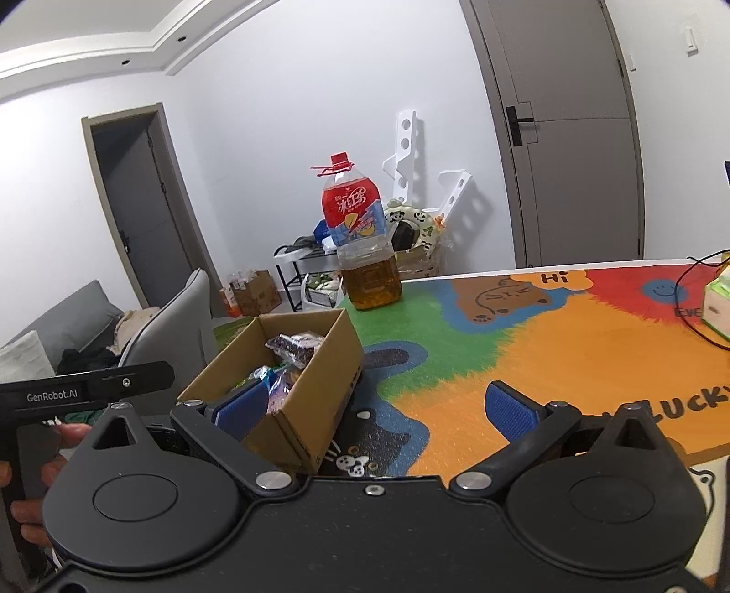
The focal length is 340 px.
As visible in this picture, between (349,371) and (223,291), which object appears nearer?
(349,371)

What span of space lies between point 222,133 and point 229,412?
2.734m

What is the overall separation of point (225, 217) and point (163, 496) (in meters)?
2.916

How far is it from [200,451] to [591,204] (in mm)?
2101

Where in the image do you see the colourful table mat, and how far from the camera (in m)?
(525, 347), 0.426 m

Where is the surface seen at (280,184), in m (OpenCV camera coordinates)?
(-0.674, -0.833, 2.267)

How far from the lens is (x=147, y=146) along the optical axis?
7.221 feet

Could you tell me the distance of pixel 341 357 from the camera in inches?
15.78

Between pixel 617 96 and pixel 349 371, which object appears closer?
pixel 349 371

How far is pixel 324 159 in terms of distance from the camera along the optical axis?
6.802 feet

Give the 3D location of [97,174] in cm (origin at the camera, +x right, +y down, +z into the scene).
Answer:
(-190.4, -87.3, 163.7)

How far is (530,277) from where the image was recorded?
1.960 feet

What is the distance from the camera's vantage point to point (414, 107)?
173.0cm

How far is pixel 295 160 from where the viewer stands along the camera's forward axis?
213.9cm

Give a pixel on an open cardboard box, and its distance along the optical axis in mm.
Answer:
[315,365], 346 mm

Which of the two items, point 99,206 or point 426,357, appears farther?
point 99,206

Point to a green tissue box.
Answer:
[716, 306]

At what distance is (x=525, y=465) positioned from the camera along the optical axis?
61mm

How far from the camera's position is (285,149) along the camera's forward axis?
212.7 centimetres

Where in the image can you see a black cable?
(693, 330)

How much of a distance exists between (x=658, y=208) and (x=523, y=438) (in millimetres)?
1955
